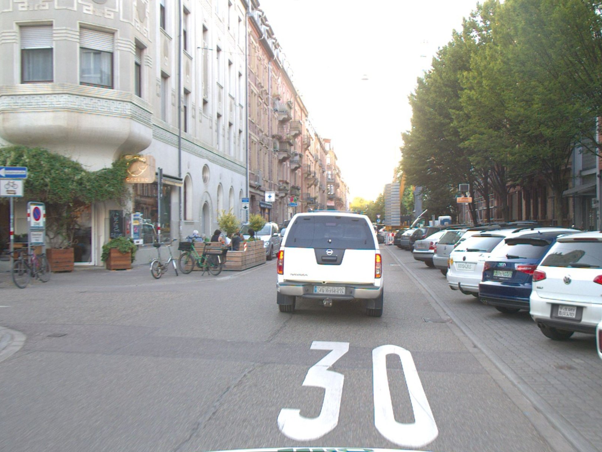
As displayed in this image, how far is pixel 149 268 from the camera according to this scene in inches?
793

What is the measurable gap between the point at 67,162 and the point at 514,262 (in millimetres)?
13466

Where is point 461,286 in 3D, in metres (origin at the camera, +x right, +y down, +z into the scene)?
(3.32, 1.20, 12.65)

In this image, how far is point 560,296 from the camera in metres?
7.77

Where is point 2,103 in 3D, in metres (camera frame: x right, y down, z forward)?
(-9.00, -3.52, 18.20)

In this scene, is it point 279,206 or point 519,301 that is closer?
point 519,301

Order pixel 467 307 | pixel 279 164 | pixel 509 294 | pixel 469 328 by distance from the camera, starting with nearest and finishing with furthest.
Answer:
1. pixel 469 328
2. pixel 509 294
3. pixel 467 307
4. pixel 279 164

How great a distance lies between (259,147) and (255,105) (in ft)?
11.6

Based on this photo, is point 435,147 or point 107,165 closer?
point 107,165

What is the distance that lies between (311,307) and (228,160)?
2581 centimetres

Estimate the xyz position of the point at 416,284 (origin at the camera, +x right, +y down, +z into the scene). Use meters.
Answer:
(3.07, 1.49, 16.21)

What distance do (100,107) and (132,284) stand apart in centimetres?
603

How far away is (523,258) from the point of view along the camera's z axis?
10.1 metres

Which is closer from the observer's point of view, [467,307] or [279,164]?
[467,307]

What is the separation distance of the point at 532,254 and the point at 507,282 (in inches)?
26.3

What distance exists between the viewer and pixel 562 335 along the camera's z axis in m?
8.48

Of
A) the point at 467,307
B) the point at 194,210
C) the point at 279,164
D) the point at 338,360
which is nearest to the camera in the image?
the point at 338,360

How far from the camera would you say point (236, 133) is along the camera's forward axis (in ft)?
127

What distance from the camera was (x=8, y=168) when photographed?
16.3 meters

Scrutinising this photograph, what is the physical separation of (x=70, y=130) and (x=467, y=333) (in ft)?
44.8

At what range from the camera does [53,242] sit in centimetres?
1893

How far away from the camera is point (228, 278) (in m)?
17.1

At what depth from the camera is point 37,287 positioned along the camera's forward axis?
51.3ft
